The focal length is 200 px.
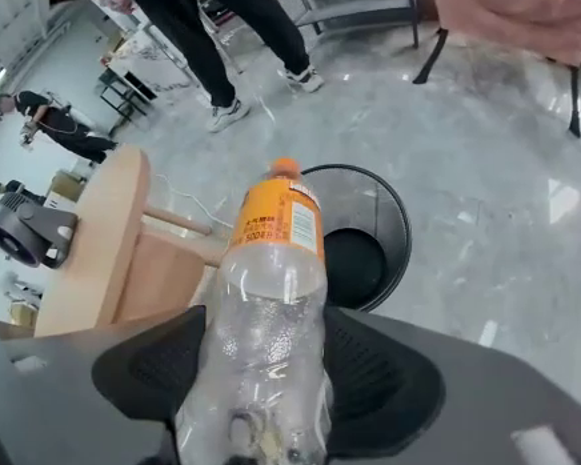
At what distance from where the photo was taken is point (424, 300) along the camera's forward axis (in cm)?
42.0

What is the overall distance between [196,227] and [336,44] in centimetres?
123.7

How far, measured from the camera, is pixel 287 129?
77.9cm

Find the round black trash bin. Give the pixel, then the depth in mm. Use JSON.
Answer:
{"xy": [357, 237], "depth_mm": 517}

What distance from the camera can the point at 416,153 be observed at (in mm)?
527

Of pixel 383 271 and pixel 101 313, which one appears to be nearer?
pixel 101 313

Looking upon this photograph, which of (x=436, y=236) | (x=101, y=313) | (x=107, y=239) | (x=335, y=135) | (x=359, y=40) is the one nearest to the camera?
(x=101, y=313)

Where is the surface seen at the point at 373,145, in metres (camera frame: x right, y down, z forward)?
(0.271, -0.270, 0.592)

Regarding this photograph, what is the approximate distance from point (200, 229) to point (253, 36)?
1739 mm

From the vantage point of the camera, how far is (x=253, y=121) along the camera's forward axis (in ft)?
2.953

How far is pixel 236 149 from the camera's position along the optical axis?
877 millimetres

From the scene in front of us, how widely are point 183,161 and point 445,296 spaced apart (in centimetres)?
132.2

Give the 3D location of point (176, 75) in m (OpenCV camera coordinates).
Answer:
(-1.165, -1.640, 1.538)

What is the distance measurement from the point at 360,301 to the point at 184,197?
0.899 metres

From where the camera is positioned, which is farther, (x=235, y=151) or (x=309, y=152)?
(x=235, y=151)

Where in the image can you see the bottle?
(260, 344)

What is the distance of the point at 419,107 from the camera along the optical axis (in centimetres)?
56.3

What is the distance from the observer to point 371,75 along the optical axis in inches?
27.35

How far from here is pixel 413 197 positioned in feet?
1.634
